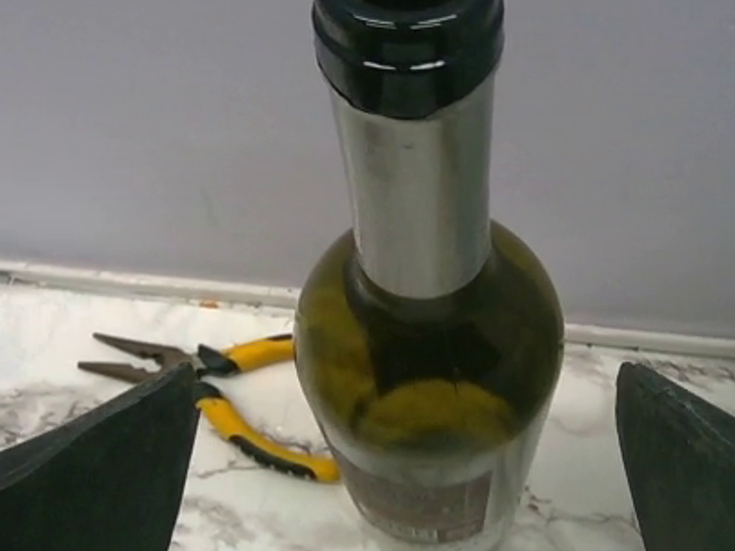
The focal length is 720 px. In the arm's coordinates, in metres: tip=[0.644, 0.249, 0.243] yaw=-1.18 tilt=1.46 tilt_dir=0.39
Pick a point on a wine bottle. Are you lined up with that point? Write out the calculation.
Wine bottle: at (428, 313)
Going straight down, the gripper lands at: (415, 466)
Gap right in the picture ~ 0.006 m
Gap up in the picture ~ 0.017 m
Picture right, in the arm's axes = (cos(yaw), sin(yaw)) = (cos(-1.18), sin(-1.18)) = (0.381, -0.925)
Picture up, in the arm's axes = (-sin(yaw), cos(yaw)) = (0.925, 0.381)
Move = gap right * picture right + gap up * picture up = 0.006 * (0.381, -0.925) + 0.017 * (0.925, 0.381) = (0.018, 0.001) m
New position = tip + move = (0.644, 0.249) + (0.018, 0.001) = (0.662, 0.250) m
Distance to move = sqrt(0.018**2 + 0.001**2) = 0.018 m
Lined up (within 0.02 m)? 0.018 < 0.02, so yes
